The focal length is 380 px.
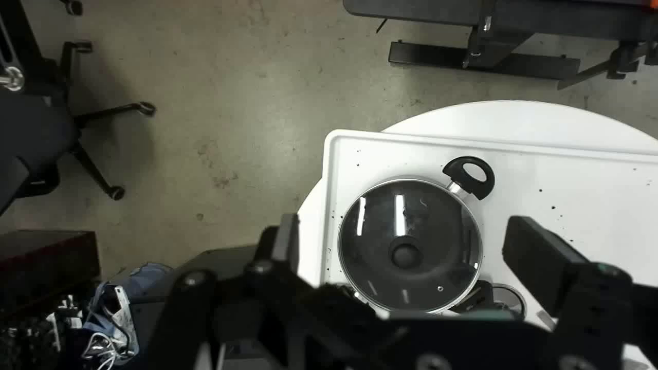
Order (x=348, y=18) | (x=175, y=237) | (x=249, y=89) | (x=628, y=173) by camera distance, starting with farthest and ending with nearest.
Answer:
(x=175, y=237) → (x=249, y=89) → (x=348, y=18) → (x=628, y=173)

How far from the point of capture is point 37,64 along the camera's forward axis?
47.12 inches

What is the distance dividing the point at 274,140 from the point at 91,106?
96.4 centimetres

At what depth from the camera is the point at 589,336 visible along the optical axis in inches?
3.25

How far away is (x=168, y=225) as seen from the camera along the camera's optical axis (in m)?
1.884

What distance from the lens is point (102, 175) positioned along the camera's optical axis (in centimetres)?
191.6

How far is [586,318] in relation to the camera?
8.8 cm

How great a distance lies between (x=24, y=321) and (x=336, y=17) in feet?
5.943

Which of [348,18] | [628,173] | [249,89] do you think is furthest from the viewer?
[249,89]

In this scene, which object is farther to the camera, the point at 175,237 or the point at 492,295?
the point at 175,237

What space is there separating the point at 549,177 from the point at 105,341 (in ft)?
6.377

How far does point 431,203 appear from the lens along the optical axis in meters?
0.717

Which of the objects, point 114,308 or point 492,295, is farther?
point 114,308

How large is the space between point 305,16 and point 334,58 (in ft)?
0.682

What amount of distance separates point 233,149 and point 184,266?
0.567 meters

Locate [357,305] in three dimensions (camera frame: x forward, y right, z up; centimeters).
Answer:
(9.2, 0.7, -2.9)

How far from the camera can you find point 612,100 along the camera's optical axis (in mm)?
1369

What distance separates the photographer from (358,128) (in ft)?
5.150

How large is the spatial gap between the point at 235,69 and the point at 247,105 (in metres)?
0.159

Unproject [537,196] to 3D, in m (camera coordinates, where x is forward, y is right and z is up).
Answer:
(0.716, 0.394, -0.019)

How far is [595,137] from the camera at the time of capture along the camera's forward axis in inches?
26.39

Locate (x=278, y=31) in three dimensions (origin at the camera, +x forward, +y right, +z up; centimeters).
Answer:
(157.1, -21.3, 64.6)

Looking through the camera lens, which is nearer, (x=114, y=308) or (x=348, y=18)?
(x=348, y=18)
